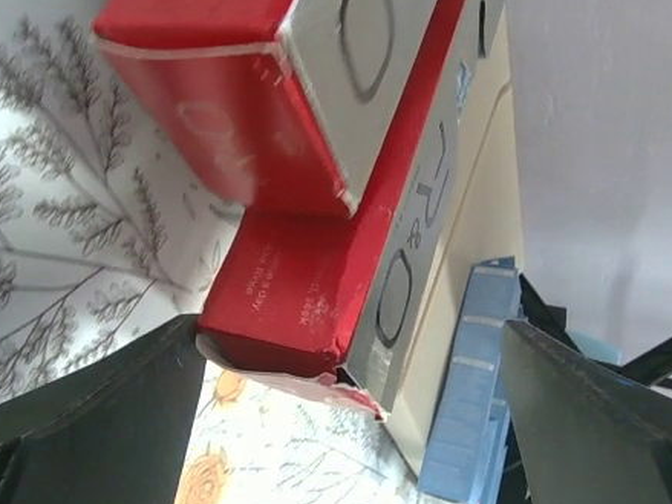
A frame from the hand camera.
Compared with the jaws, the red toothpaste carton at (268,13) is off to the left.
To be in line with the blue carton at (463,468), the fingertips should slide 6 centimeters right.
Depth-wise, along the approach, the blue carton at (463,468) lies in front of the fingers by 5 centimeters.
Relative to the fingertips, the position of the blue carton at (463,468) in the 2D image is lower.
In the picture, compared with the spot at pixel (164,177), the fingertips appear lower.
